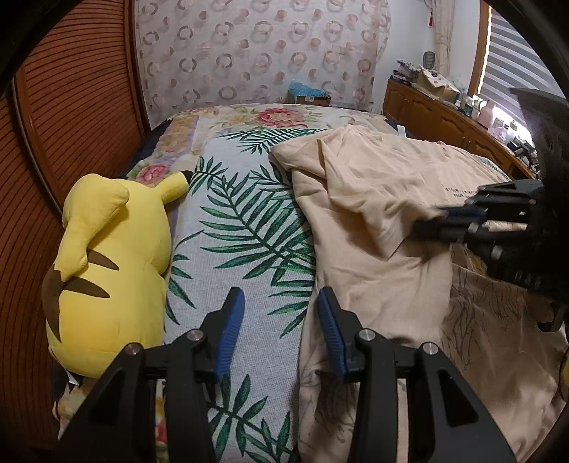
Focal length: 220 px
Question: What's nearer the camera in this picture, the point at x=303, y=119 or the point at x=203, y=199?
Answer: The point at x=203, y=199

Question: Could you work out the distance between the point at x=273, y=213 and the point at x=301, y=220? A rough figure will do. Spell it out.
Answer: Twenty-three millimetres

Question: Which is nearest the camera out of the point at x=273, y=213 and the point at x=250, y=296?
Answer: The point at x=250, y=296

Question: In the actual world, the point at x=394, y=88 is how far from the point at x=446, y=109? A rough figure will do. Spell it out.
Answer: Seven hundred nineteen millimetres

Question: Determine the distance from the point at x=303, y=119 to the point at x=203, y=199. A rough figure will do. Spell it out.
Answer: One thousand forty-five millimetres

